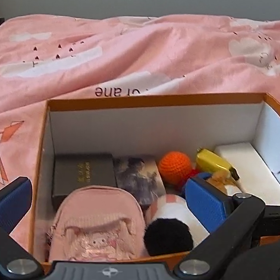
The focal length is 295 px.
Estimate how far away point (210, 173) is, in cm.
31.8
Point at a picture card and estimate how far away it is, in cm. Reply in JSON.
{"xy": [139, 178], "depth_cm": 35.5}
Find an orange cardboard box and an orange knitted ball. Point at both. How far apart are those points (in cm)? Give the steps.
Orange cardboard box: pixel (159, 99), depth: about 35.2 cm
Orange knitted ball: pixel (174, 164), depth: about 34.8 cm
Offset across the image: about 8.2 cm
Depth offset = 35.2 - 34.8 = 0.4 cm
Straight-line distance = sqrt(offset across the image^2 + depth offset^2) = sqrt(8.2^2 + 0.4^2) = 8.2 cm
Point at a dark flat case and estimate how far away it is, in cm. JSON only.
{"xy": [83, 177], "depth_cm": 34.1}
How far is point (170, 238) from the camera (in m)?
0.21
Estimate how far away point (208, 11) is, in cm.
192.9
